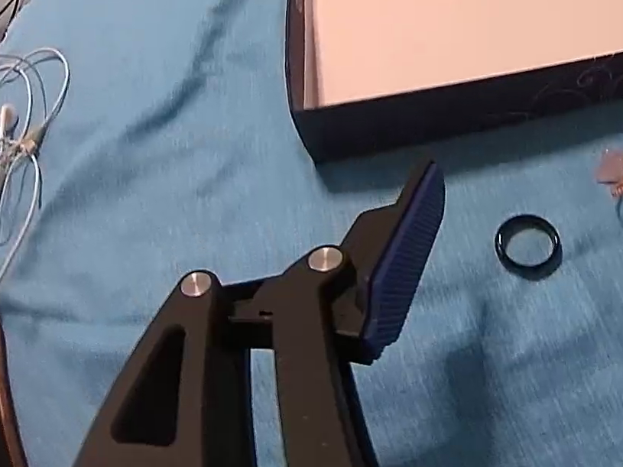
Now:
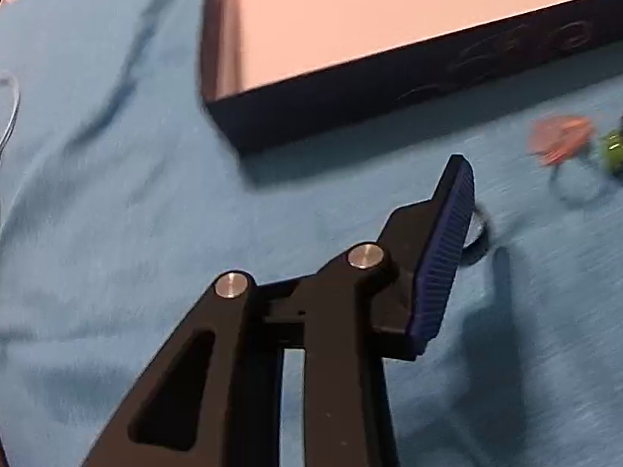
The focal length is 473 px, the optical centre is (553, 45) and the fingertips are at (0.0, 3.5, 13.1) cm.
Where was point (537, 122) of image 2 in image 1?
[605, 154]
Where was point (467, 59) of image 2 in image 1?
[547, 93]
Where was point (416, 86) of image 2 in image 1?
[496, 113]
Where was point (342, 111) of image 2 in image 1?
[425, 130]
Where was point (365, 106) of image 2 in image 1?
[447, 128]
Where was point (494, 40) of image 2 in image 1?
[572, 78]
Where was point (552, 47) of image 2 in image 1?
[621, 86]
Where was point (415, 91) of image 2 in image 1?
[494, 117]
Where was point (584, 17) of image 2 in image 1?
out of view
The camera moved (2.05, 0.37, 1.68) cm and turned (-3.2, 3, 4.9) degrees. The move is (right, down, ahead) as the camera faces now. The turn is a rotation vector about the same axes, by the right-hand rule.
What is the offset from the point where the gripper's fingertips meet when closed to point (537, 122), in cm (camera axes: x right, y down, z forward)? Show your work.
Same point in image 1: (605, 154)
Lens distortion: small
Corrected for the turn = (605, 154) rotated by (3.2, -3, -4.9) degrees = (587, 122)
Shift in x = 587 - 537 = 50 px
Pixels from centre = 587 - 553 = 34 px
Depth = (focal length * move right - pixels from centre * move ahead) / shift = (473 * 2.05 - 34 * 1.68) / 50 = (969.65 - 57.12) / 50 = 912.53 / 50 = 18.3 cm
Right of the camera = (x - centre x) * depth / focal length = (537 - 553) * 18.3 / 473 = -0.6 cm
Down from the camera = (y - centre y) * depth / focal length = (122 - 45) * 18.3 / 473 = 3.0 cm
Offset = (right, down, depth) - fingertips = (-0.6, 3.0, 18.3) - (0.0, 3.5, 13.1) = (-0.6, -0.5, 5.2) cm
Between the fingers? no
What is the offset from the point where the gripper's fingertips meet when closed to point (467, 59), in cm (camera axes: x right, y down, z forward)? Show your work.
Same point in image 1: (547, 93)
Lens distortion: small
Corrected for the turn = (547, 93) rotated by (3.2, -3, -4.9) degrees = (525, 68)
Shift in x = 525 - 467 = 58 px
Pixels from centre = 525 - 553 = -28 px
Depth = (focal length * move right - pixels from centre * move ahead) / shift = (473 * 2.05 - (-28) * 1.68) / 58 = (969.65 - (-47.04)) / 58 = 1016.69 / 58 = 17.5 cm
Right of the camera = (x - centre x) * depth / focal length = (467 - 553) * 17.5 / 473 = -3.2 cm
Down from the camera = (y - centre y) * depth / focal length = (59 - 45) * 17.5 / 473 = 0.5 cm
Offset = (right, down, depth) - fingertips = (-3.2, 0.5, 17.5) - (0.0, 3.5, 13.1) = (-3.2, -3.0, 4.4) cm
Between the fingers? no
